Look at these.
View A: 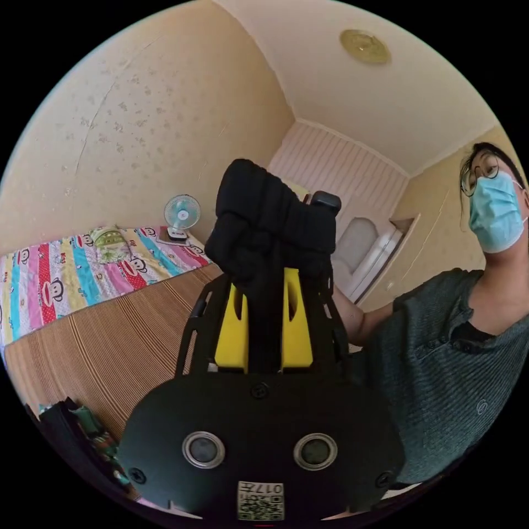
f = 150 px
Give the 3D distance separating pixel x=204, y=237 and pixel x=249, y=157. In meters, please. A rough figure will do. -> 1.5
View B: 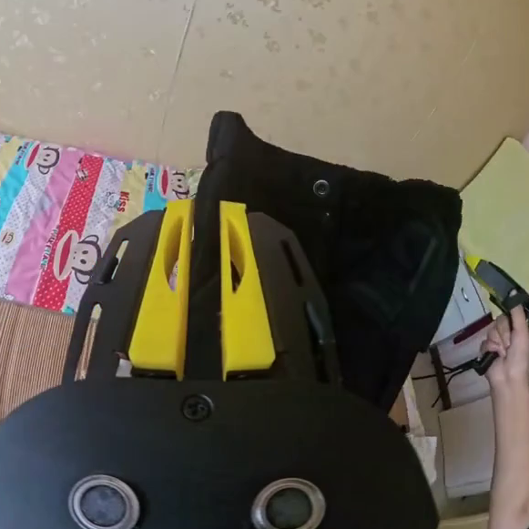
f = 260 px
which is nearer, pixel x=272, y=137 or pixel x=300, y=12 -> pixel x=300, y=12
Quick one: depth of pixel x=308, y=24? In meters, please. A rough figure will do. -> 0.8
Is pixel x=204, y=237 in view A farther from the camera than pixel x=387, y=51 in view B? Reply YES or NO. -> YES.
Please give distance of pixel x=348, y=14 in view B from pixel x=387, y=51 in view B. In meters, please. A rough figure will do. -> 0.3
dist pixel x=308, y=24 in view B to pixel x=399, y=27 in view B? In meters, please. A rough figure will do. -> 0.5
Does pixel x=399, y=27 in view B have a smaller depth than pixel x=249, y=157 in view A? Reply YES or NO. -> YES.
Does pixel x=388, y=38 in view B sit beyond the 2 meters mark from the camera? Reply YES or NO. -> NO.
